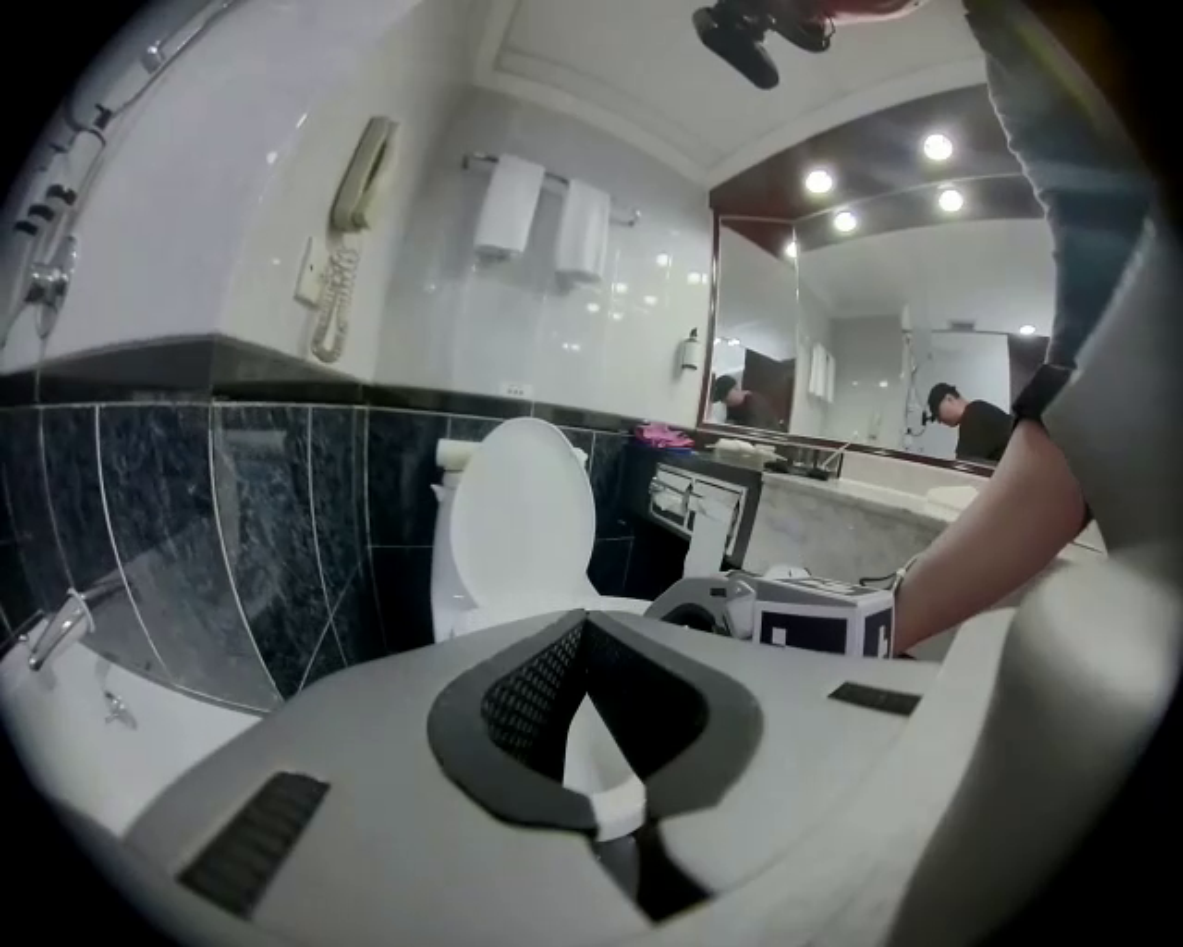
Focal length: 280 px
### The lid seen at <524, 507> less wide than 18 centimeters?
No.

